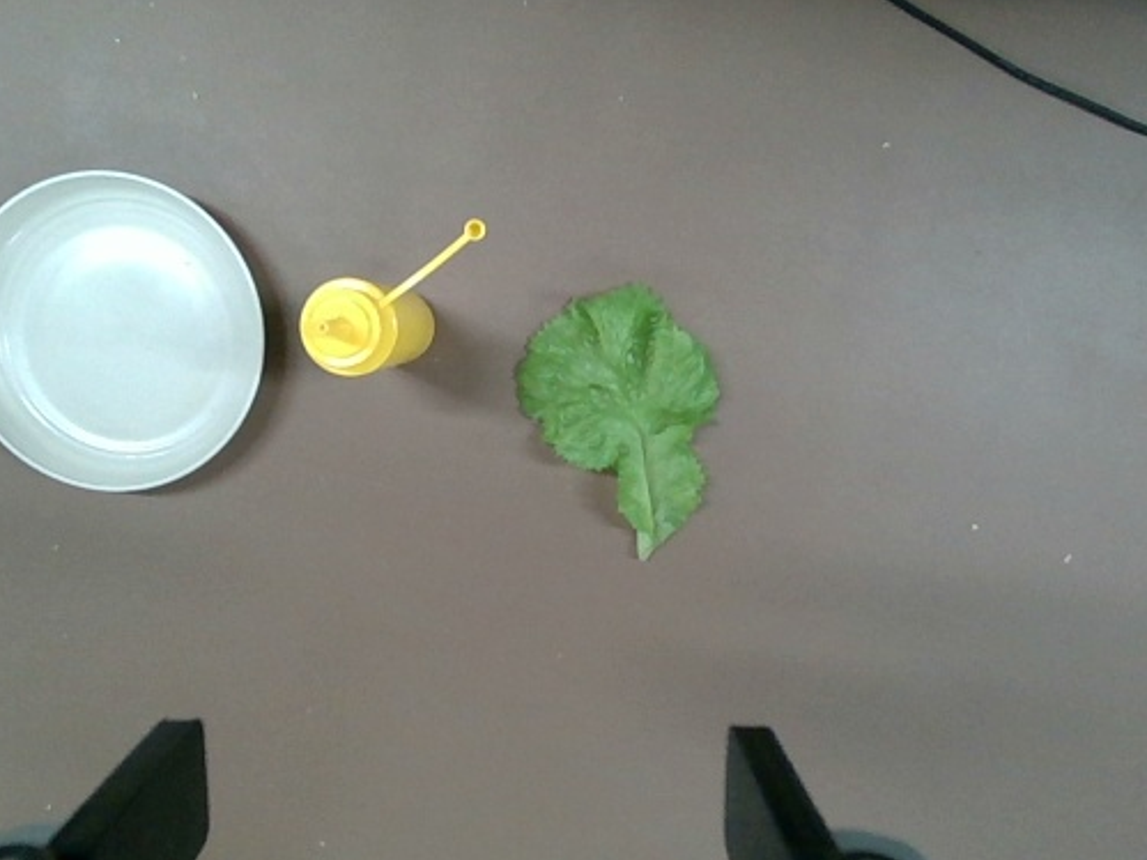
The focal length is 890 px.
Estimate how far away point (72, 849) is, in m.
0.11
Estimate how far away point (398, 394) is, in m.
0.57
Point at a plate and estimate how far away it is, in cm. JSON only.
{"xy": [104, 309], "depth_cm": 56.8}
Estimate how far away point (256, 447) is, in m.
0.58
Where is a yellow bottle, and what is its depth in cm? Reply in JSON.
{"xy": [359, 327], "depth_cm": 41.9}
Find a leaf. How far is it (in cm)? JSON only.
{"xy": [614, 382], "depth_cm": 54.9}
